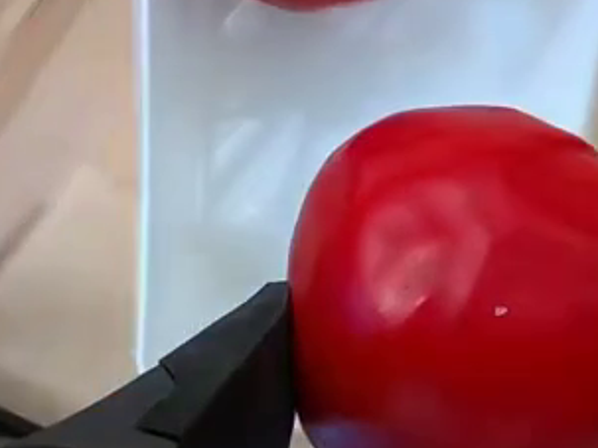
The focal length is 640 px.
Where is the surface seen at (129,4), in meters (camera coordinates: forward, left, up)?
(0.232, 0.058, 0.076)

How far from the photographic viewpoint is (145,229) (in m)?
0.26

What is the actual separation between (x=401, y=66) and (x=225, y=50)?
0.215 ft

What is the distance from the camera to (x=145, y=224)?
26.0 centimetres

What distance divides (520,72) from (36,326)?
0.22 metres

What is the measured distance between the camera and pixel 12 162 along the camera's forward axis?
24.9cm

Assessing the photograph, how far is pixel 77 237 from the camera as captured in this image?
26.1cm

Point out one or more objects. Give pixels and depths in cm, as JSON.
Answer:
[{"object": "red fruit", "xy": [478, 304], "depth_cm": 7.8}]

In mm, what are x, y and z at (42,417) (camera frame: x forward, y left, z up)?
(287, 104, -80)

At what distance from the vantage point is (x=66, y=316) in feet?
0.89

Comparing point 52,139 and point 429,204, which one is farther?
point 52,139

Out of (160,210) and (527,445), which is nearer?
(527,445)

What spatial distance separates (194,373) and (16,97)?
197 millimetres

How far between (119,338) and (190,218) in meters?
0.06

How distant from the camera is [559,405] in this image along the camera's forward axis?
7.9 centimetres

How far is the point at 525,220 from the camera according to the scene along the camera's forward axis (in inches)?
3.14

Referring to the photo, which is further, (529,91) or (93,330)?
(93,330)

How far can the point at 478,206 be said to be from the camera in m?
0.08
